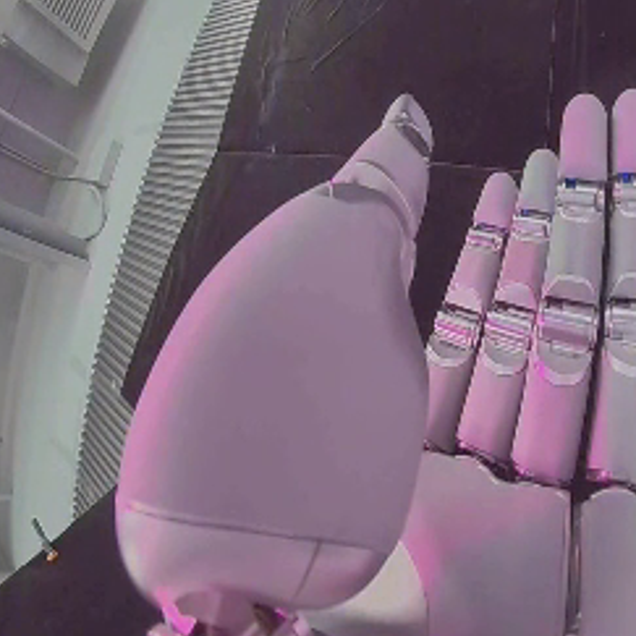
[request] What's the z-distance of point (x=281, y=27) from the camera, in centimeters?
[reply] Approximately 100.9cm.
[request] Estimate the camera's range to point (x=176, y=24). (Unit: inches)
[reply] That's 54.4in.
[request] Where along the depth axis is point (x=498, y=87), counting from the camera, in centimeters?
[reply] Roughly 64.4cm.
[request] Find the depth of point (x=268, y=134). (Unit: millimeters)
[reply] It's about 969mm away.
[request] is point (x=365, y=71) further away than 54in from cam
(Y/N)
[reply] N
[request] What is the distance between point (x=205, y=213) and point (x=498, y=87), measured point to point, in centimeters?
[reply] Around 87.4cm, point to point.
